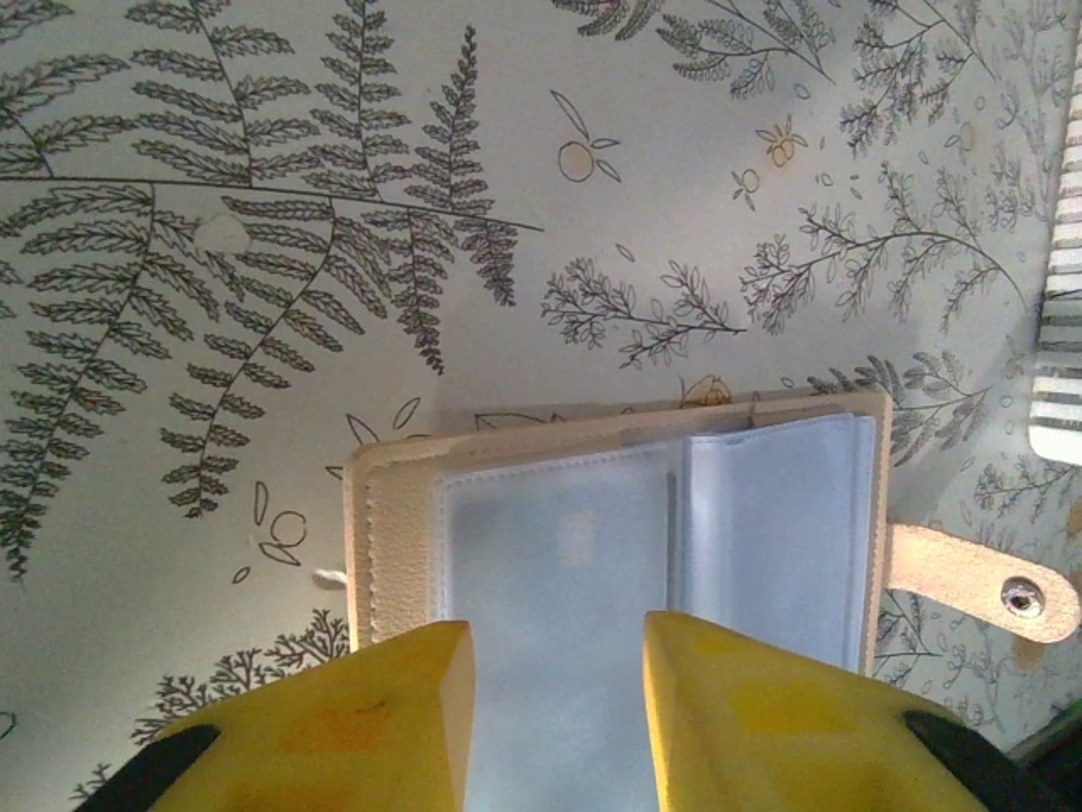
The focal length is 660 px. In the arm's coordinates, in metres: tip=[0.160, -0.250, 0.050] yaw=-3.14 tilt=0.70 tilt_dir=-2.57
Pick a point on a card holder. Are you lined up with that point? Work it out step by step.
Card holder: pixel (641, 543)
Where the gripper would land if lowered vertically: (465, 589)
Offset right in the image ~ 0.041 m
Offset up in the image ~ 0.000 m
Image right, in the arm's axes = (cos(yaw), sin(yaw)) = (cos(-3.14), sin(-3.14)) = (-1.000, -0.002)
Image up, in the arm's axes = (-sin(yaw), cos(yaw)) = (0.002, -1.000)
Move = offset right * image right + offset up * image up = 0.041 * (-1.000, -0.002) + 0.000 * (0.002, -1.000) = (-0.041, 0.000) m
Goal = tip + move = (0.160, -0.250) + (-0.041, 0.000) = (0.119, -0.250) m
Distance to move = sqrt((-0.041)**2 + 0.000**2) = 0.041 m
Lined up (within 0.02 m)? 0.041 >= 0.02, so no
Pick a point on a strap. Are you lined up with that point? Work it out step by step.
Strap: pixel (972, 579)
Where the gripper would land if lowered vertically: (465, 589)
Offset right in the image ~ 0.154 m
Offset up in the image ~ -0.027 m
Image right, in the arm's axes = (cos(yaw), sin(yaw)) = (cos(-3.14), sin(-3.14)) = (-1.000, -0.002)
Image up, in the arm's axes = (-sin(yaw), cos(yaw)) = (0.002, -1.000)
Move = offset right * image right + offset up * image up = 0.154 * (-1.000, -0.002) + (-0.027) * (0.002, -1.000) = (-0.154, 0.027) m
Goal = tip + move = (0.160, -0.250) + (-0.154, 0.027) = (0.006, -0.223) m
Distance to move = sqrt((-0.154)**2 + 0.027**2) = 0.156 m
Lined up (within 0.02 m)? 0.156 >= 0.02, so no
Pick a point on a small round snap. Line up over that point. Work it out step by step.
Small round snap: pixel (1018, 592)
Where the gripper would land if lowered vertically: (465, 589)
Offset right in the image ~ 0.156 m
Offset up in the image ~ -0.028 m
Image right, in the arm's axes = (cos(yaw), sin(yaw)) = (cos(-3.14), sin(-3.14)) = (-1.000, -0.002)
Image up, in the arm's axes = (-sin(yaw), cos(yaw)) = (0.002, -1.000)
Move = offset right * image right + offset up * image up = 0.156 * (-1.000, -0.002) + (-0.028) * (0.002, -1.000) = (-0.156, 0.028) m
Goal = tip + move = (0.160, -0.250) + (-0.156, 0.028) = (0.004, -0.222) m
Distance to move = sqrt((-0.156)**2 + 0.028**2) = 0.158 m
Lined up already (within 0.02 m)? 0.158 >= 0.02, so no
